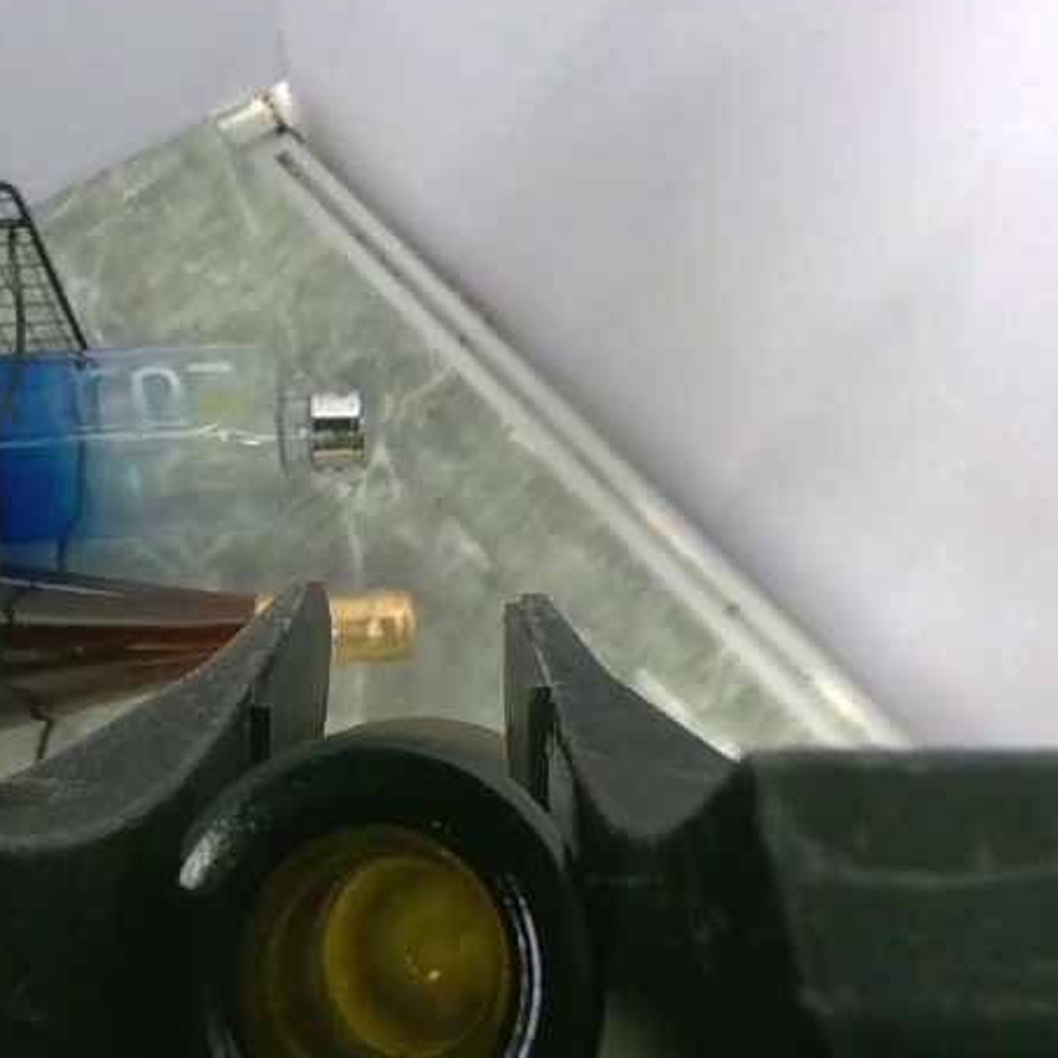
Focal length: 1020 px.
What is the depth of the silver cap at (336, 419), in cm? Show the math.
Real span ≈ 3.1 cm
Opposite edges: (336, 393), (336, 468)
Apparent span = 468 − 393 = 75 px
Distance = focal length × real span ÷ apparent span = 1020 × 3.1 ÷ 75 = 42.2 cm
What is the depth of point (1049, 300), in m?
0.30
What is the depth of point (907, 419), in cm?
37.1
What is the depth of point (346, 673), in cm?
43.3
